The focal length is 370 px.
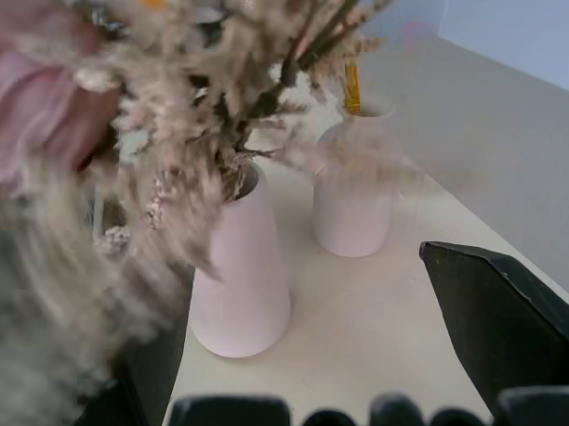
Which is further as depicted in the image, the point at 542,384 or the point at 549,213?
the point at 549,213

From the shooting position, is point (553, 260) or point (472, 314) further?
point (553, 260)

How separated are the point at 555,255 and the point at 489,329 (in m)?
0.36

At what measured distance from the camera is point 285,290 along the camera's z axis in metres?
0.28

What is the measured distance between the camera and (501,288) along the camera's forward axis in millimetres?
71

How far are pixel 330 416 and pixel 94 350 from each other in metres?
0.08

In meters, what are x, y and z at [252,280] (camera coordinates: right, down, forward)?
(-0.020, 0.042, 0.229)

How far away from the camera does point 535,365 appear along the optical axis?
64 mm

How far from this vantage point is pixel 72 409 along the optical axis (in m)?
0.05

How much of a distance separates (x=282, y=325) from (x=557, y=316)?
23.4 centimetres

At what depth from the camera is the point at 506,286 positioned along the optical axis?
70 millimetres

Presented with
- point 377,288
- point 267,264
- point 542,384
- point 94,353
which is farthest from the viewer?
point 377,288

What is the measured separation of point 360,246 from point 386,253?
0.04 meters

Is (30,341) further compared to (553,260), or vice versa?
(553,260)

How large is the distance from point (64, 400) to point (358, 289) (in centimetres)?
28.8

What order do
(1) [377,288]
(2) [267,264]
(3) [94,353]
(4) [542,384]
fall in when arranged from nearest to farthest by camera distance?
(4) [542,384]
(3) [94,353]
(2) [267,264]
(1) [377,288]

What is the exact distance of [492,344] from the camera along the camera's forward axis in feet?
0.24

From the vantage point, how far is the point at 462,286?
85mm

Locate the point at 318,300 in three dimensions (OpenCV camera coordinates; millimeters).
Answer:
(29, 76, 318)

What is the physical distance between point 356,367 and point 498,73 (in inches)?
26.28

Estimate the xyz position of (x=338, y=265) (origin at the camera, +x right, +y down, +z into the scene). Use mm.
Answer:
(51, 50, 347)

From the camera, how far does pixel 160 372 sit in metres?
0.08

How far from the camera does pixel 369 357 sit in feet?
0.92
